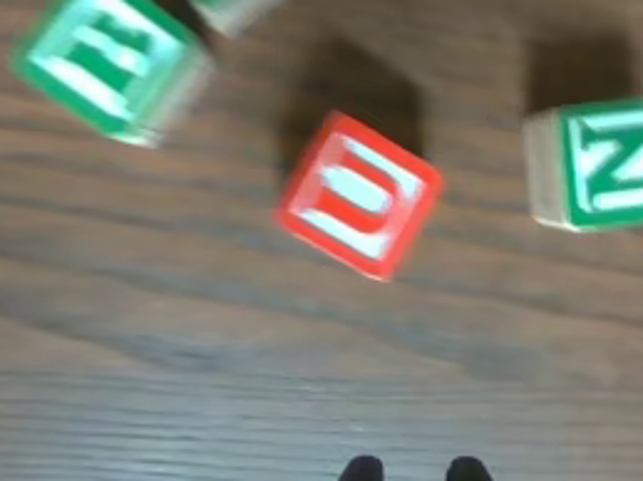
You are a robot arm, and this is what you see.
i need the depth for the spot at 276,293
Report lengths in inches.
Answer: 8.7
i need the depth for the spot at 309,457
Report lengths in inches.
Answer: 8.8
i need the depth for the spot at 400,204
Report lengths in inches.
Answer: 7.4
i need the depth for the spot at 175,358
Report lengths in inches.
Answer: 8.7
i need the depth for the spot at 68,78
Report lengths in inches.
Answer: 7.3
